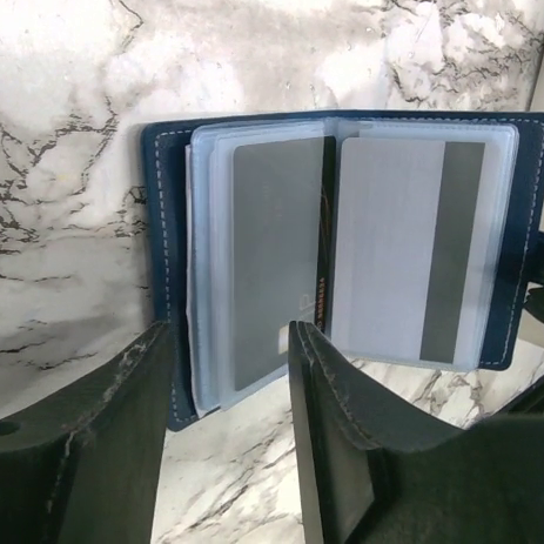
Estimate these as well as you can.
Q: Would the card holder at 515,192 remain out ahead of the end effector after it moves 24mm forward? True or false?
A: true
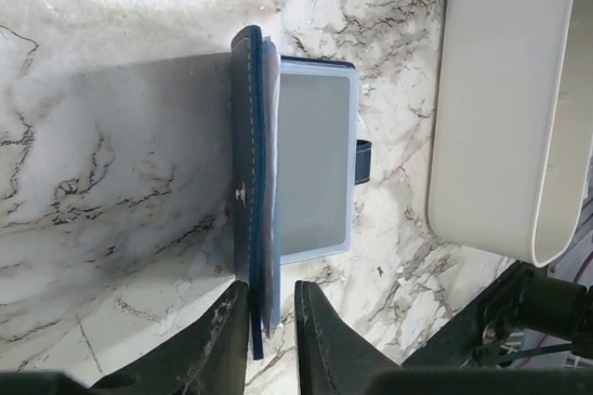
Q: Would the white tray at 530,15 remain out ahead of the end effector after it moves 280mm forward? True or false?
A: false
